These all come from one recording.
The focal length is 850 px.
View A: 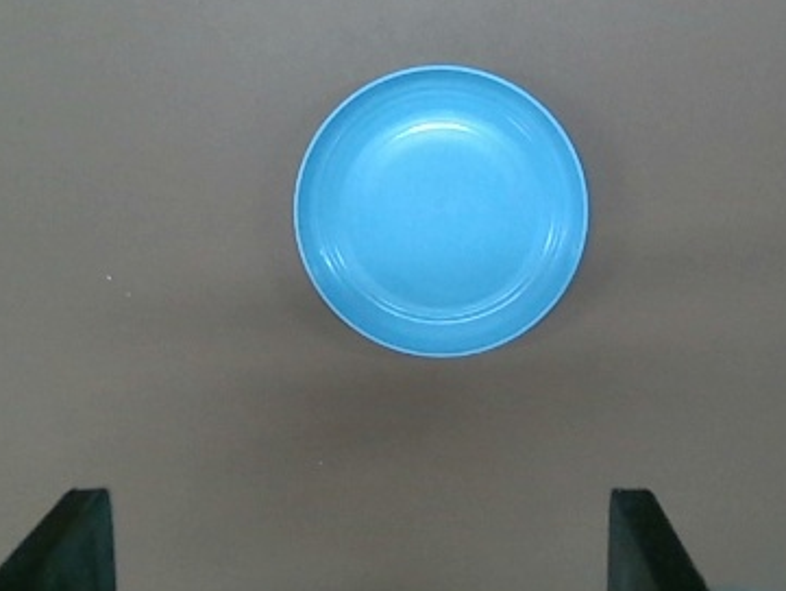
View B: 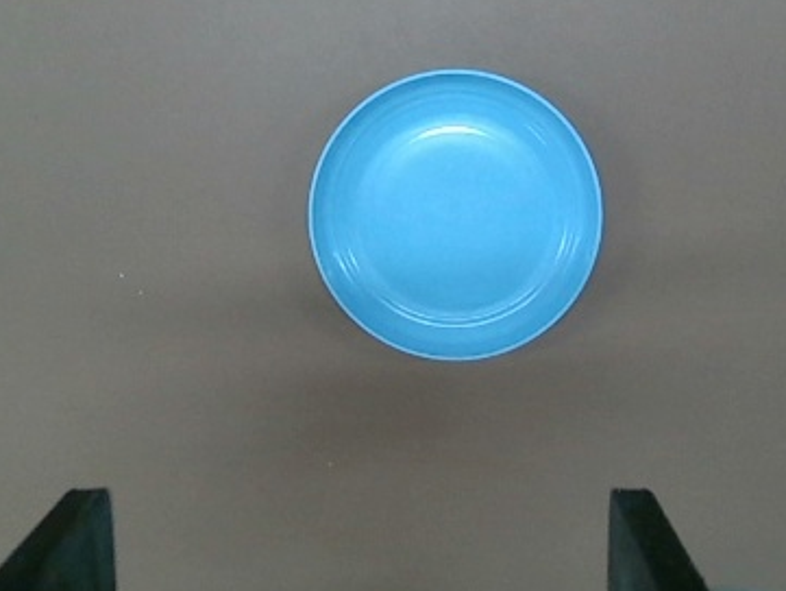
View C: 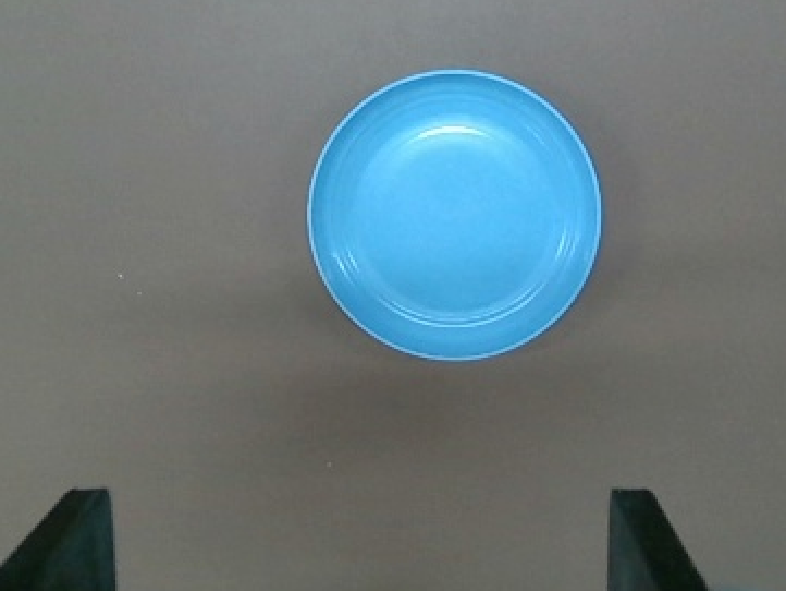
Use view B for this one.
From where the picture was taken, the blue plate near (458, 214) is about 583 mm away.
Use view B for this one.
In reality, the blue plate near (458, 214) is 198 mm wide.
